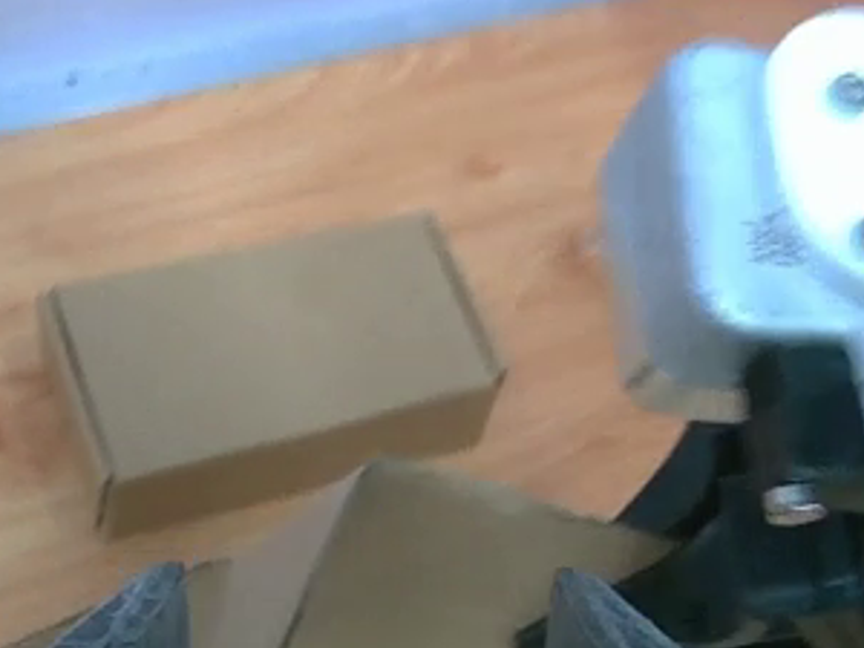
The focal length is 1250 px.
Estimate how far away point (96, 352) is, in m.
0.507
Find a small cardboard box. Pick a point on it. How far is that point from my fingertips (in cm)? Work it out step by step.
Where the fingertips would meet: pixel (365, 593), depth ≈ 14.9 cm
Small cardboard box: pixel (266, 364), depth ≈ 52.4 cm
Ahead = object depth − fingertip depth = 52.4 − 14.9 = 37.5 cm
Right of the fingertips ≈ -4.5 cm
Down from the fingertips ≈ -5.2 cm
Straight-line distance = √(ahead² + right² + down²) = √(37.5² + (-4.5)² + (-5.2)²) = 38.1 cm
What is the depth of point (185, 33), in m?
0.649
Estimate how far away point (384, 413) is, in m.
0.529
